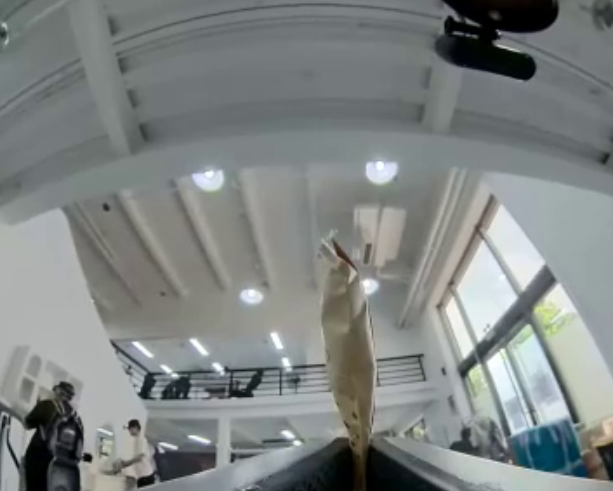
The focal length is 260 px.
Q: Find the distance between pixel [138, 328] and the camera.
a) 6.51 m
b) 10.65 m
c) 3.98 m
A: a) 6.51 m
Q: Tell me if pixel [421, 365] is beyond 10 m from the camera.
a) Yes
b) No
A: b) No
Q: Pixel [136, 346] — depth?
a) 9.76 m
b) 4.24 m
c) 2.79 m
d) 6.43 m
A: d) 6.43 m
